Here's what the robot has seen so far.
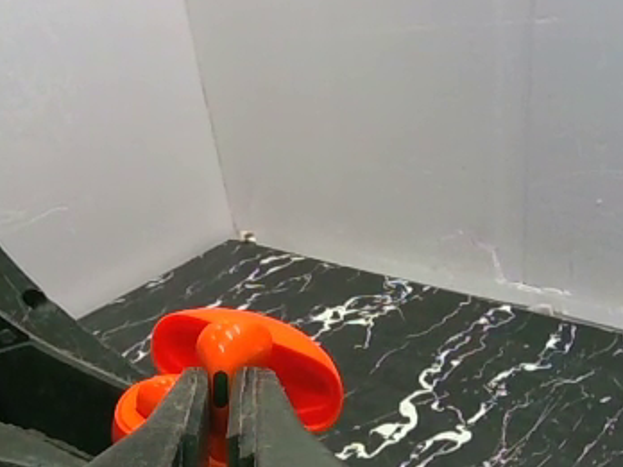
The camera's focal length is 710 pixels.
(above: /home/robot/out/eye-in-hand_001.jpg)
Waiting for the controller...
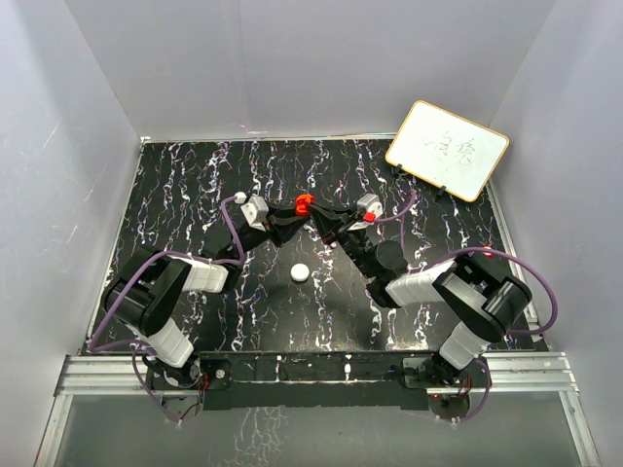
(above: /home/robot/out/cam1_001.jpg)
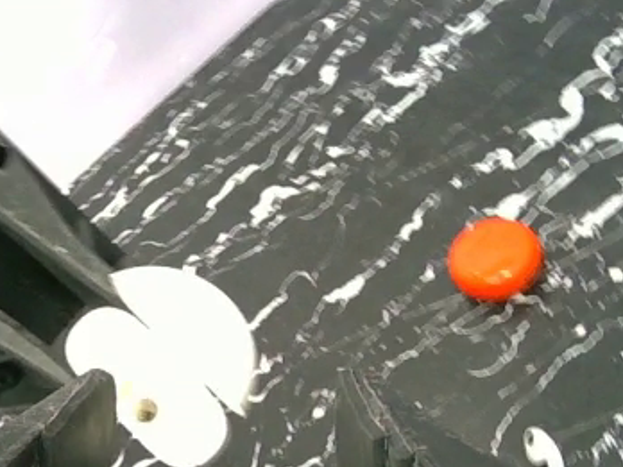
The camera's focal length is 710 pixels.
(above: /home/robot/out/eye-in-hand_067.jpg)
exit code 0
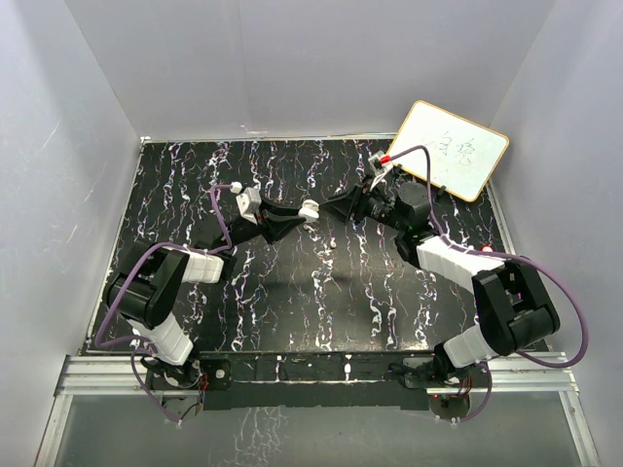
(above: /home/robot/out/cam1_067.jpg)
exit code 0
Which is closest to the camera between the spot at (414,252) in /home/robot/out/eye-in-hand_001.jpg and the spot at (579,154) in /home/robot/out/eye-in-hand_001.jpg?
spot at (579,154) in /home/robot/out/eye-in-hand_001.jpg
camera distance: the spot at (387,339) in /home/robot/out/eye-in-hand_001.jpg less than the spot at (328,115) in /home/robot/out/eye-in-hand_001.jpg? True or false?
true
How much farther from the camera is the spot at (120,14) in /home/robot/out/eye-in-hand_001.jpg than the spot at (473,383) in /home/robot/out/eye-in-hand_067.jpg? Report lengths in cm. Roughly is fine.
40
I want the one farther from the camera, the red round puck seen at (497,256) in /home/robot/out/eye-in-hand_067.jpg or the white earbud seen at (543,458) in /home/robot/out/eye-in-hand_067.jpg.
red round puck
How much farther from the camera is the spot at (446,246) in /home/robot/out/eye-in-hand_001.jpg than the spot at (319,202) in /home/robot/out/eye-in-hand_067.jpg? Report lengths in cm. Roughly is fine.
20
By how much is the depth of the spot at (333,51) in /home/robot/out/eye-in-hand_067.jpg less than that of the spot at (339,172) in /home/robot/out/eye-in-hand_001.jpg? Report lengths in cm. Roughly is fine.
13
